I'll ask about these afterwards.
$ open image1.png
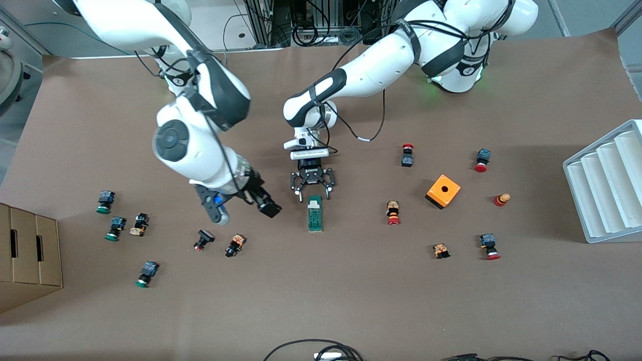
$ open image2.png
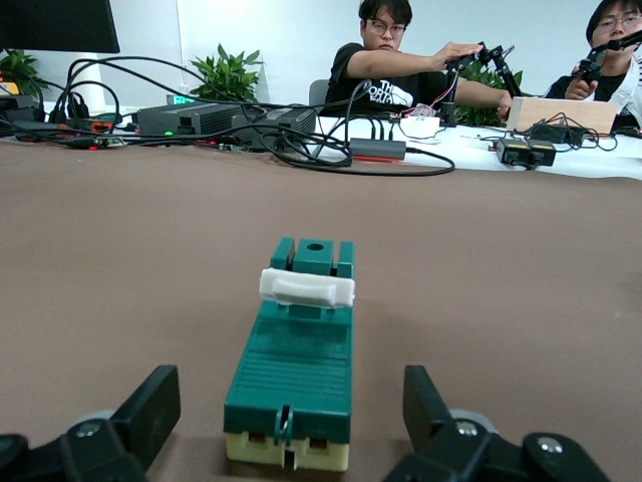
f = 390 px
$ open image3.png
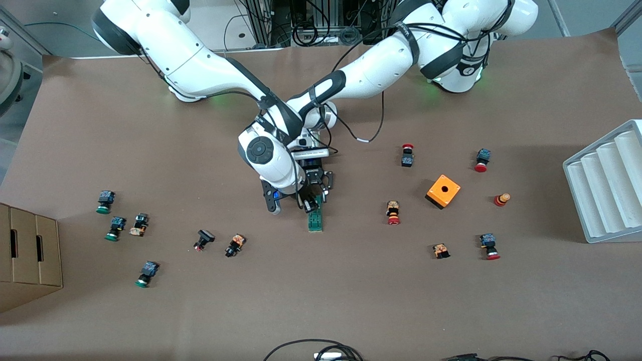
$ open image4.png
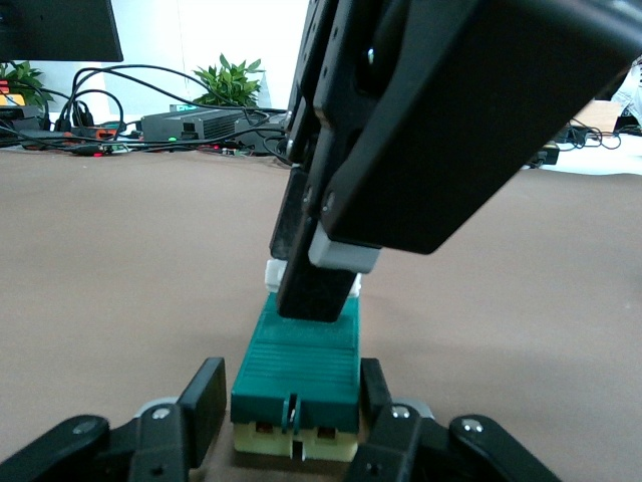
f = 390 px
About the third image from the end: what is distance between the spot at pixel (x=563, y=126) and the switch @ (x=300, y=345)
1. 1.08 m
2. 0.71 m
1. 1.08 m
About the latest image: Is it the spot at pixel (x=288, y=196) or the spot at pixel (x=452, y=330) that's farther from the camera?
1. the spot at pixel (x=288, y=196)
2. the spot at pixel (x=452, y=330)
2. the spot at pixel (x=452, y=330)
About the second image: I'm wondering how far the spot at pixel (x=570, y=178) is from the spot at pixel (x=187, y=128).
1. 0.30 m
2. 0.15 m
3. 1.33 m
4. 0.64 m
4. 0.64 m
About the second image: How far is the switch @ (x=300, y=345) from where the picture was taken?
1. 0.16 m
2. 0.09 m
1. 0.16 m
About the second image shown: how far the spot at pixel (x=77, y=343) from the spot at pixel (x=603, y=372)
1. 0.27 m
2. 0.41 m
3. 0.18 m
1. 0.27 m
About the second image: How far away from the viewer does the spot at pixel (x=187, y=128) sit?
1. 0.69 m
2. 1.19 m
1. 0.69 m
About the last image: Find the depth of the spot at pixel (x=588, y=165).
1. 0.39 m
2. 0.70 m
2. 0.70 m
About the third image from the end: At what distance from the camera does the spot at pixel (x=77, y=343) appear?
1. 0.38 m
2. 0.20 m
2. 0.20 m
